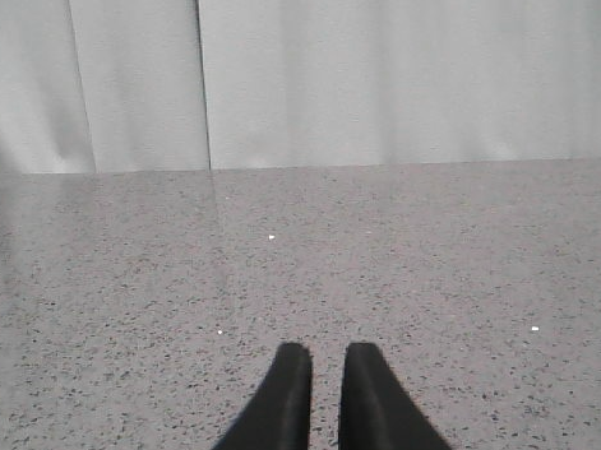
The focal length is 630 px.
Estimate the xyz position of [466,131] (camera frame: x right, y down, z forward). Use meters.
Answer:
(0.168, -0.094, 0.629)

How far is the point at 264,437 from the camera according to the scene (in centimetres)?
8.1

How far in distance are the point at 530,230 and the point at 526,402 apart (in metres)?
0.204

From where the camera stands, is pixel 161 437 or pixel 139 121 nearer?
pixel 161 437

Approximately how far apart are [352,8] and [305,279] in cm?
31.0

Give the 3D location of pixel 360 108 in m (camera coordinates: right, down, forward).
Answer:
(0.060, -0.116, 0.623)

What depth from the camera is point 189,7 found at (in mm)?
597

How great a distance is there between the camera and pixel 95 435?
0.272m

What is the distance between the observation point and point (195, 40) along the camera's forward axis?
60.7 centimetres

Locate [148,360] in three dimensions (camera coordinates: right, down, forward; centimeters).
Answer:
(-7.6, 6.8, 32.3)

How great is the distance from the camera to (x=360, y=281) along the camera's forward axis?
0.391 meters

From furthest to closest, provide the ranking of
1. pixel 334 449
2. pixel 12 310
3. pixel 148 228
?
pixel 148 228 → pixel 12 310 → pixel 334 449

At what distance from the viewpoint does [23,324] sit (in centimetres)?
36.8

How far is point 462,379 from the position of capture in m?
0.289

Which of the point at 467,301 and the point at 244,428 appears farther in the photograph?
the point at 467,301

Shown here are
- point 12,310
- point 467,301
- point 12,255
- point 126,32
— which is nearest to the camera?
point 467,301

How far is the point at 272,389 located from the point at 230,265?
1.096ft

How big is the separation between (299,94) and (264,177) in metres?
0.088

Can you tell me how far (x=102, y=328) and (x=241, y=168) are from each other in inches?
12.51

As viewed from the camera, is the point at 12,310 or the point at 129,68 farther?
the point at 129,68

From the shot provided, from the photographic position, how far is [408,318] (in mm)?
344

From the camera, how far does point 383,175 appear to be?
59.8 centimetres
